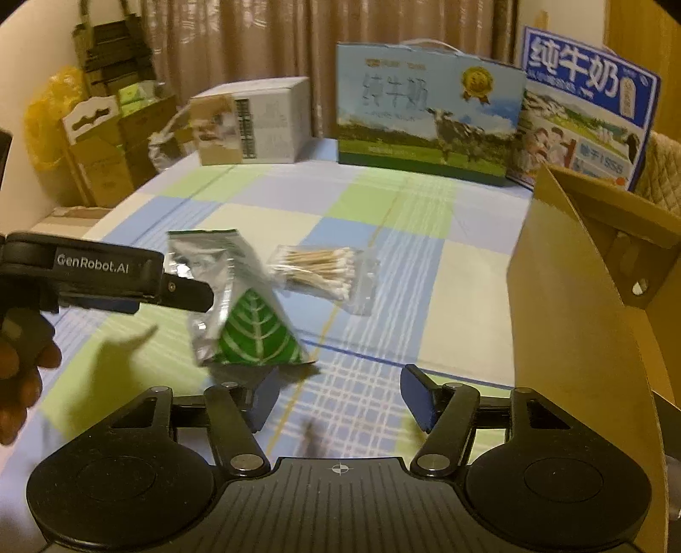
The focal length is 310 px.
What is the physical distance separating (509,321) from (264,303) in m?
0.20

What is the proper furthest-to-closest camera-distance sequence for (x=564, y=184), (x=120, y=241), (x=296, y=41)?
(x=296, y=41)
(x=120, y=241)
(x=564, y=184)

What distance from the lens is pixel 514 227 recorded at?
0.36 meters

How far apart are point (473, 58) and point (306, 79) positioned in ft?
0.94

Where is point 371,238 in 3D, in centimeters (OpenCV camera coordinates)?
(3.4, -5.9, 33.6)

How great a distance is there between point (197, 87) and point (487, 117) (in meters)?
1.52

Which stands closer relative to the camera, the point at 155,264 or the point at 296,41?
the point at 155,264

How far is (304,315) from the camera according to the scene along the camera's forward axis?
10.21 inches

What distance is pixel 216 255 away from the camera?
251 mm

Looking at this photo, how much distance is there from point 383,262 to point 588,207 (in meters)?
0.21

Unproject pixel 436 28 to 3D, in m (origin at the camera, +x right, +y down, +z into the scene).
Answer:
(0.374, -1.020, 0.867)

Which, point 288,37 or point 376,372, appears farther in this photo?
point 288,37

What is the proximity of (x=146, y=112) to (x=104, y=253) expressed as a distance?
1160mm

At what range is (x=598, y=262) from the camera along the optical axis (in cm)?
11.3

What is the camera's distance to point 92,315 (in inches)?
10.06

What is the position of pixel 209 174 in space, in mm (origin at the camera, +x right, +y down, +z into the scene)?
(-215, -196, 469)

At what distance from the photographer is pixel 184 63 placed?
1.17 m

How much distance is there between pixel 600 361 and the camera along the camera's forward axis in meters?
0.10

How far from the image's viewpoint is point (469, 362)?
22.4 centimetres

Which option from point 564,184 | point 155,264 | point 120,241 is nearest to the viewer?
point 155,264

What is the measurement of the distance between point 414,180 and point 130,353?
417 millimetres

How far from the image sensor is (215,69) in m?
1.18
